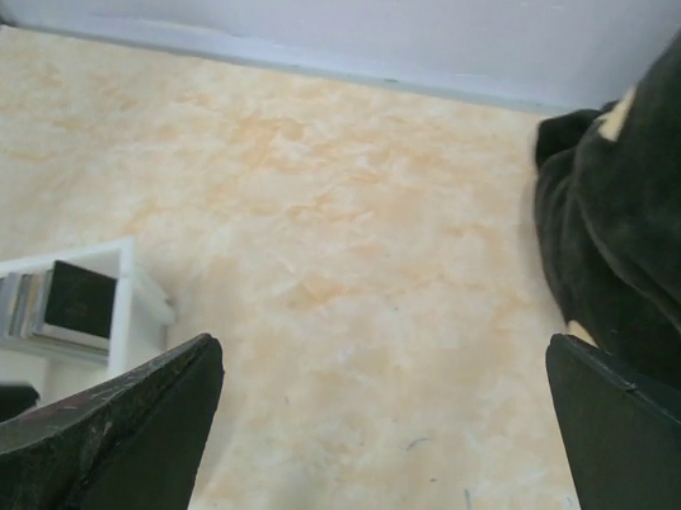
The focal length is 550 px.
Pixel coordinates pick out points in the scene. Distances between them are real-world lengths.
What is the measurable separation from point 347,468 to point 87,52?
60.4 centimetres

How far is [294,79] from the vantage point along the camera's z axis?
0.619 meters

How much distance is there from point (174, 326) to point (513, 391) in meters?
0.280

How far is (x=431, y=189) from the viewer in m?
0.503

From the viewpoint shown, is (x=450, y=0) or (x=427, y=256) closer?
(x=427, y=256)

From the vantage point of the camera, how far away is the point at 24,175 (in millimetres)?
608

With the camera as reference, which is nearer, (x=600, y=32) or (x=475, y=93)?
(x=600, y=32)

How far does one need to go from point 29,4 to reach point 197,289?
20.86 inches

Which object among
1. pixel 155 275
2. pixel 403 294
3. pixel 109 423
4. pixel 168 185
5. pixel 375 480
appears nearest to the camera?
pixel 109 423

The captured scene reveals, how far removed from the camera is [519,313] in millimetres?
421

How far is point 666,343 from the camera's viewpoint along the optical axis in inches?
10.84

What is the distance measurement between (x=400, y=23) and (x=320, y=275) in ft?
0.894

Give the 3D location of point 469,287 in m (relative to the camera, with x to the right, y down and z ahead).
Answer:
(0.106, 0.027, 0.442)

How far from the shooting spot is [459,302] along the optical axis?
17.18 inches

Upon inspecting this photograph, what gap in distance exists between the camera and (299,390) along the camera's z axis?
16.63 inches

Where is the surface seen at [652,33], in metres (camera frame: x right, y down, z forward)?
(0.268, -0.191, 0.446)

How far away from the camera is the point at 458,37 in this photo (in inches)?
21.07

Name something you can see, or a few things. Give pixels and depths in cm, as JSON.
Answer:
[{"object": "cards", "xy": [79, 301], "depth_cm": 42.3}]
